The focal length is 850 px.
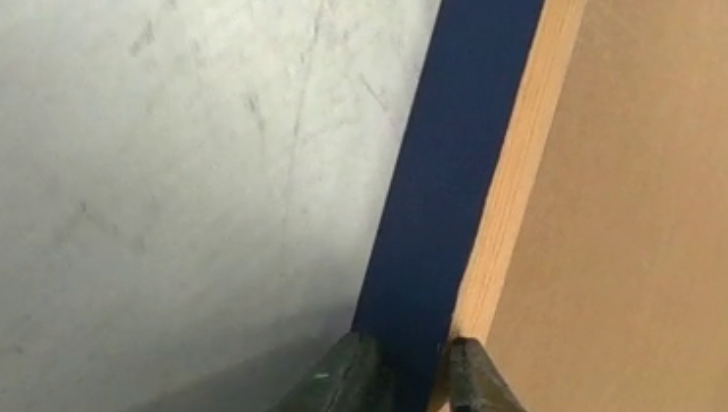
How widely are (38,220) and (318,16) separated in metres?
0.050

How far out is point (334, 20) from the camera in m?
0.129

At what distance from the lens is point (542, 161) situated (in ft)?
0.603

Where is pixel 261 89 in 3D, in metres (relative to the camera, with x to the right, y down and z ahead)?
(-0.014, -0.016, 0.122)

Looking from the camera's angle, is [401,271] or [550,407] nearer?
[401,271]

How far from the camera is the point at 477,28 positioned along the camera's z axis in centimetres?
14.4

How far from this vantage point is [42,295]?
0.338ft

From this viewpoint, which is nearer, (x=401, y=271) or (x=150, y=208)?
(x=150, y=208)

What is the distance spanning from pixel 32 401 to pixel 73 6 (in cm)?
4.7

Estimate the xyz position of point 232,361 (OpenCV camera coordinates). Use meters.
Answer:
(-0.020, 0.024, 0.132)

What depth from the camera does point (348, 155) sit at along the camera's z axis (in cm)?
14.0

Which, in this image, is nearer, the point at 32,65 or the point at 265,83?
the point at 32,65

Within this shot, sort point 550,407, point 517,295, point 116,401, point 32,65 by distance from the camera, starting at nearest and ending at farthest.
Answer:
point 32,65 → point 116,401 → point 517,295 → point 550,407

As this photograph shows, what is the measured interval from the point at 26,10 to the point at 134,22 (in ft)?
0.043

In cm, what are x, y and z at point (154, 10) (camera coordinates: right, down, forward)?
(-2.5, -2.3, 10.5)

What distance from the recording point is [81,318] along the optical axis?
0.109 metres

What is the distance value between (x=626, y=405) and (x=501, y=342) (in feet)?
0.410

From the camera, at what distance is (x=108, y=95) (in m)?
0.103

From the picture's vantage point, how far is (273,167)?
0.128 metres

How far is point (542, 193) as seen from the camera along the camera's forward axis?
0.189 m

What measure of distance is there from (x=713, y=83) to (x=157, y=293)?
0.208 meters

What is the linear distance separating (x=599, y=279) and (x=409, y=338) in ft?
0.346

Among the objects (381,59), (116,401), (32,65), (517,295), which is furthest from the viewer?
(517,295)
